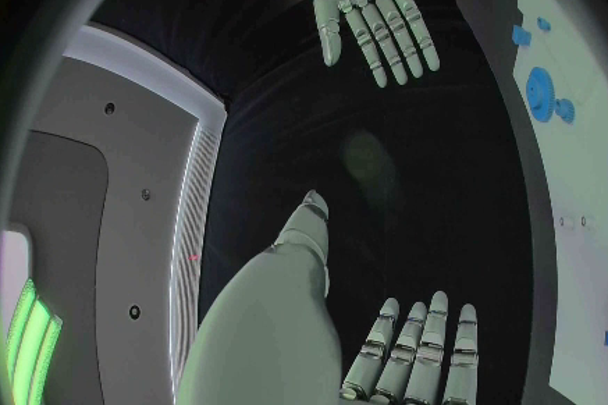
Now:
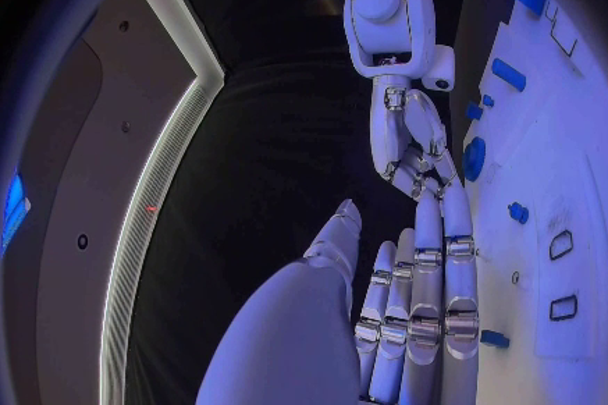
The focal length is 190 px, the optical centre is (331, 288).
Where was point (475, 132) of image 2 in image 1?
[531, 62]
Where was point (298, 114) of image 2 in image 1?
[312, 109]
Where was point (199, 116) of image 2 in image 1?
[213, 153]
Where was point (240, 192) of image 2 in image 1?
[275, 211]
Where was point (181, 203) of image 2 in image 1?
[220, 243]
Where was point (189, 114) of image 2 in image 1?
[203, 156]
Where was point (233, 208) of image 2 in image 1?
[273, 229]
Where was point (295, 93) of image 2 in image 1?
[301, 89]
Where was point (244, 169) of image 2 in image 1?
[273, 186]
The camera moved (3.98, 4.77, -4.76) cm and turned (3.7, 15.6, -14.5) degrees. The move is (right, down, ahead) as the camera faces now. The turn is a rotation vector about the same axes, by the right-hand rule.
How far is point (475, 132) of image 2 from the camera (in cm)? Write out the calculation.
In image 1: (531, 62)
Lens distortion: too large to triangulate
Depth by eye ≈ 23.7 cm
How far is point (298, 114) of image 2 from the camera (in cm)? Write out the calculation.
In image 1: (312, 109)
Lens distortion: too large to triangulate
Depth by eye ≈ 76.3 cm
